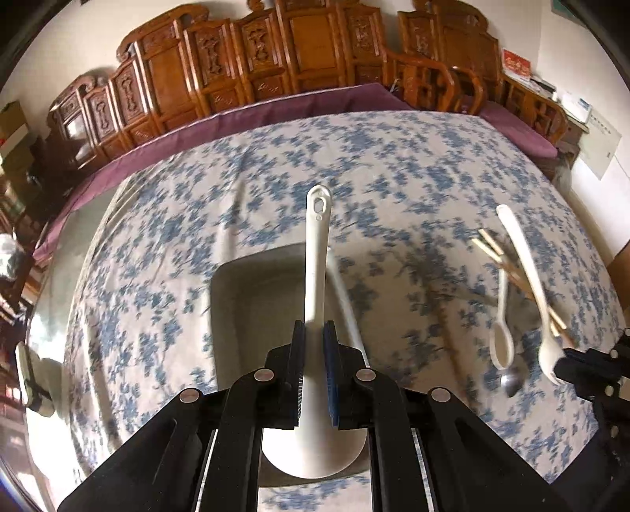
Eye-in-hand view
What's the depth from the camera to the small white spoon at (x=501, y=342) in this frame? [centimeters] It's roughly 19.9 centimeters from the lens.
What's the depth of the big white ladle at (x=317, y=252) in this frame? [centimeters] It's roughly 14.2 centimeters from the lens.
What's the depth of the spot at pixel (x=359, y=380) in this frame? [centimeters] It's roughly 7.6 centimeters from the lens.
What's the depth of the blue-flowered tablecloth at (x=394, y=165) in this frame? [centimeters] It's roughly 37.1 centimeters from the lens.
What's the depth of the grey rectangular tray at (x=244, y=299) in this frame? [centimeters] It's roughly 25.8 centimeters from the lens.
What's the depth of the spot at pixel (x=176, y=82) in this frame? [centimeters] It's roughly 75.2 centimeters from the lens.
